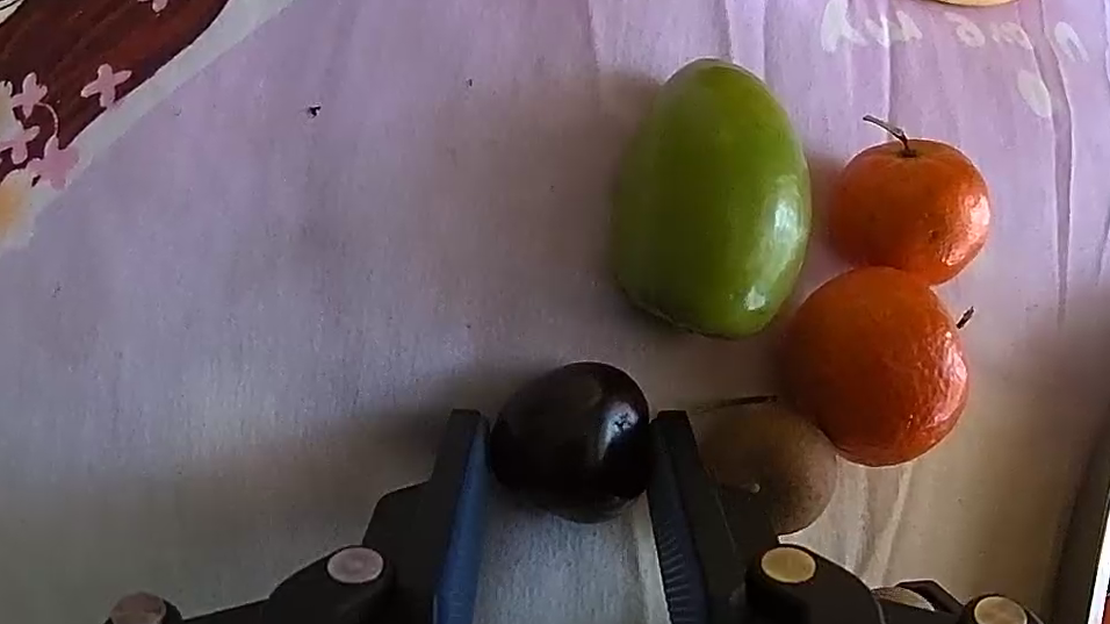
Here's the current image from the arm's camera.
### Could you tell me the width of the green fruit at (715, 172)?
Somewhere near 35 millimetres.

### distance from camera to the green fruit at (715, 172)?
Estimated at 117 millimetres.

